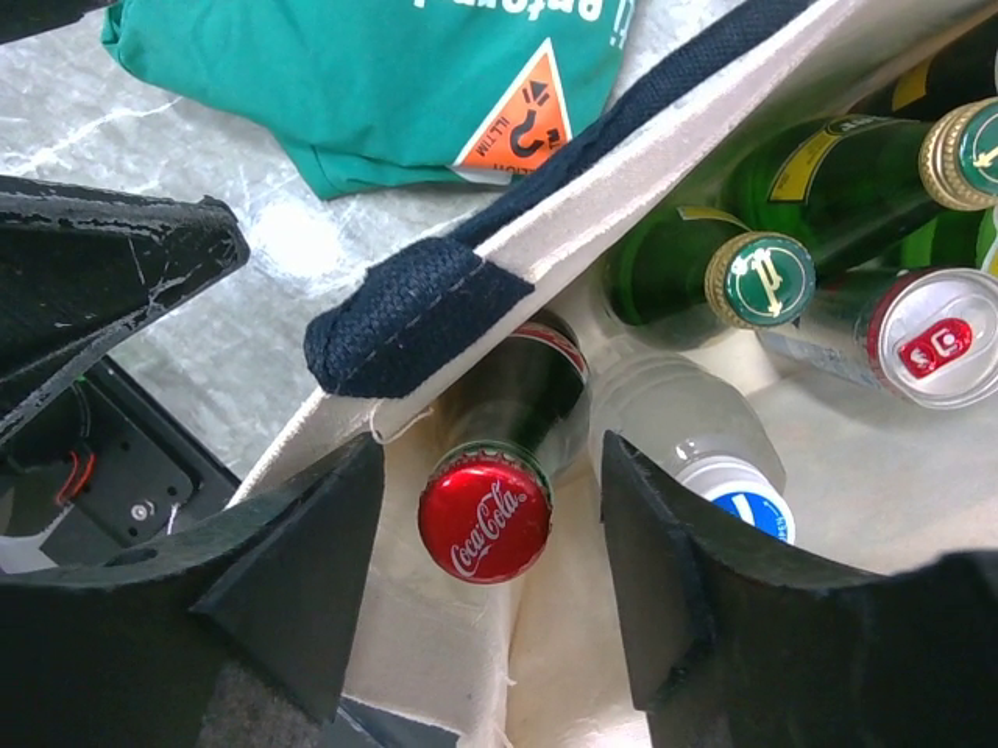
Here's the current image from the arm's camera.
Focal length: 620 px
<question>If sunlight bounced off a mirror at the red cap at pixel column 484, row 502 and landed on the green bottle at pixel column 850, row 183, which way in the frame would the reflected light travel, left or right? Format: JSON</question>
<answer>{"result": "right"}</answer>
<question>If the red cap at pixel column 484, row 502 is ranked as less distant from the camera than the green bottle at pixel column 850, row 183, is that ranking wrong or correct? Format: JSON</question>
<answer>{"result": "correct"}</answer>
<question>Which direction should a lid resting on the dark bottle at pixel column 515, row 416 be shifted in the image to cover the green bottle at pixel column 850, row 183 instead, left or right? Format: JSON</question>
<answer>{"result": "right"}</answer>
